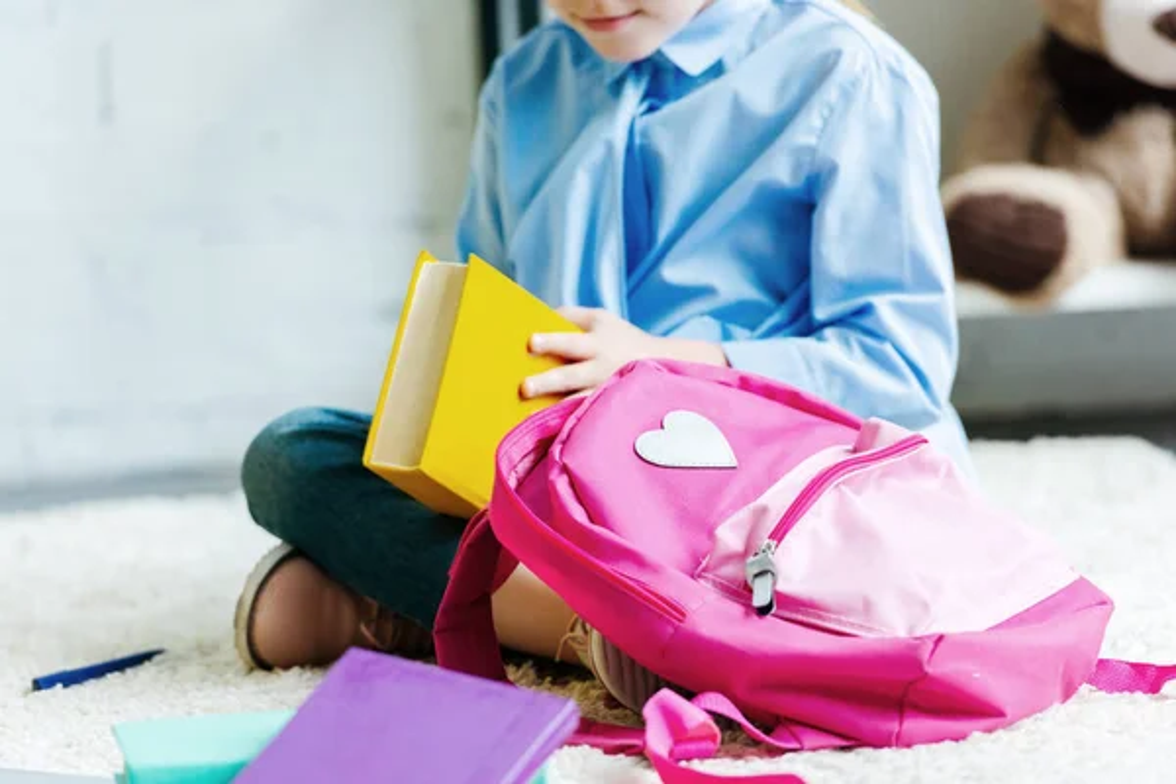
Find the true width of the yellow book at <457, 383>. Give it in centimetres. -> roughly 12.1 centimetres
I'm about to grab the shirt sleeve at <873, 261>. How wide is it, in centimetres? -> It measures about 10.9 centimetres.
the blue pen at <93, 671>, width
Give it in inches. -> Close to 0.4 inches.
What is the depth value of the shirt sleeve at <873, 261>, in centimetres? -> Maybe 182.1 centimetres.
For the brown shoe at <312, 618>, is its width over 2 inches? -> Yes
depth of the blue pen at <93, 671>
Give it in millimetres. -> 1816 millimetres from the camera.
